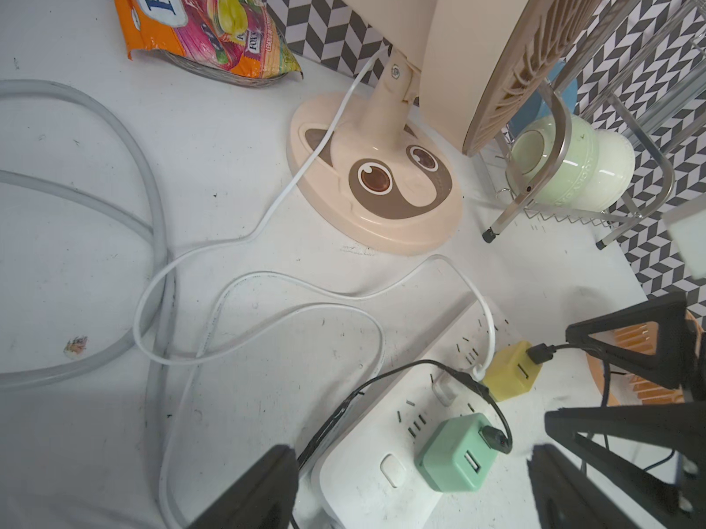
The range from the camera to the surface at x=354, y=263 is 30.6 cm.
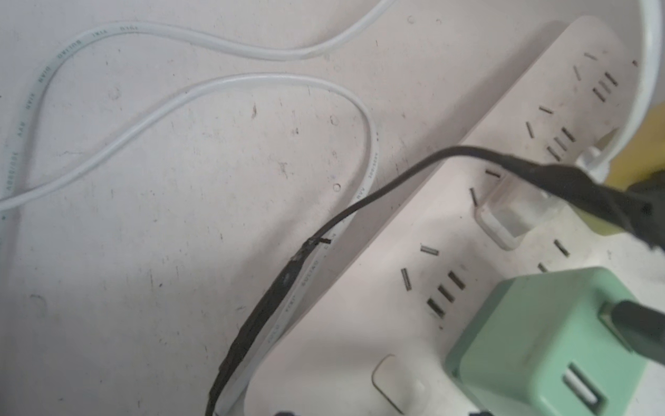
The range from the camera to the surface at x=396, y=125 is 17.5 cm.
